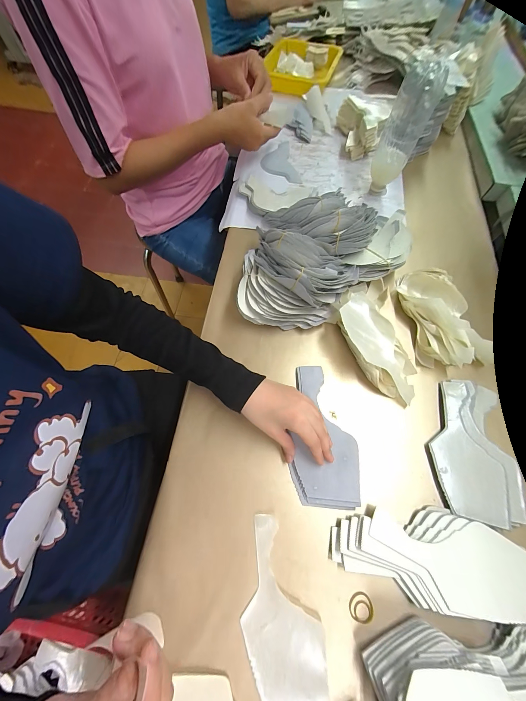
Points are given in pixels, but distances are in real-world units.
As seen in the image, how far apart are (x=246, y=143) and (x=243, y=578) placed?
2.383 ft

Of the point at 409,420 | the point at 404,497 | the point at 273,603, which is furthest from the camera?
the point at 409,420

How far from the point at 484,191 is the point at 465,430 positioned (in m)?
0.500

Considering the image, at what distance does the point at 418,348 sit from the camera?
0.411m

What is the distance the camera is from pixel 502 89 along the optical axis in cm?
67.0

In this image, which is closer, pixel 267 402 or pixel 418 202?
pixel 267 402

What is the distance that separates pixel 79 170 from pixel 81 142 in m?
1.574

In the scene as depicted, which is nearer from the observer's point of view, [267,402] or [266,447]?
[267,402]

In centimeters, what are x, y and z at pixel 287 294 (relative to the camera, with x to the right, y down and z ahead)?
(3.9, -9.0, 41.7)

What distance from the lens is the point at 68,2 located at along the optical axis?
13.75 inches

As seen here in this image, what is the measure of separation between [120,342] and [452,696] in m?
0.510

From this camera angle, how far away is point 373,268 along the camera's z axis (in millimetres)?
439

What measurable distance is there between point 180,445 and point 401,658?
1.073 feet

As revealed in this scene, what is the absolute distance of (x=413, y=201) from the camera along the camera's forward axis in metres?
0.530

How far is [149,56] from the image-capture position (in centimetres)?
43.3

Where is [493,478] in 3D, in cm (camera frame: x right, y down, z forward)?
(30.4, 16.9, 34.1)

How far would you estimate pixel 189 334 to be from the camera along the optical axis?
365 mm

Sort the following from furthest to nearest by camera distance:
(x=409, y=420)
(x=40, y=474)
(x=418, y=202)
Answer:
(x=418, y=202) → (x=409, y=420) → (x=40, y=474)

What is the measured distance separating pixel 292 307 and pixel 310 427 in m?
0.191

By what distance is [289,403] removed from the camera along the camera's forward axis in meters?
0.313

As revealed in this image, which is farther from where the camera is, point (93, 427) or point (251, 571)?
point (93, 427)

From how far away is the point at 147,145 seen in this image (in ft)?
1.701

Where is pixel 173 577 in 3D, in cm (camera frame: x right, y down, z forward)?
(-10.3, 26.1, 30.0)
